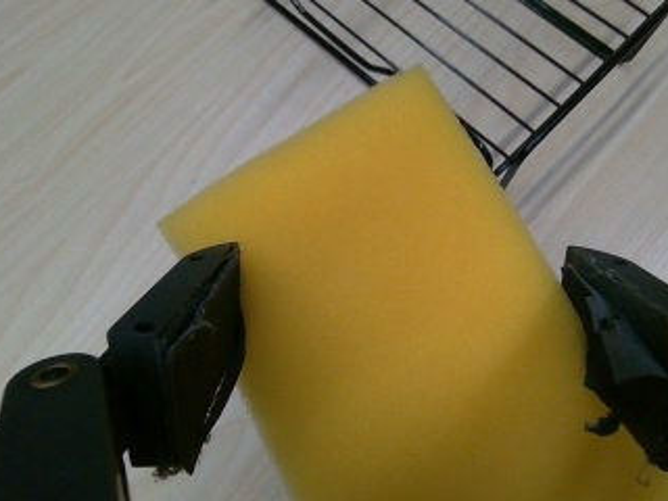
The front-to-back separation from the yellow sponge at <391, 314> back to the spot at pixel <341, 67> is 170 mm.
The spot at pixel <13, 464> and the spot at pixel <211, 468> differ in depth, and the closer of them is the spot at pixel <13, 464>.
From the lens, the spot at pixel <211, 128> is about 259 mm away.
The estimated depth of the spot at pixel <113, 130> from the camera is 266 mm.
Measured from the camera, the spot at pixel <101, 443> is 54 mm away.
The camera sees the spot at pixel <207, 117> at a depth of 261 mm.
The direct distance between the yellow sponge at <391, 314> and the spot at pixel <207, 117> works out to 209 mm.
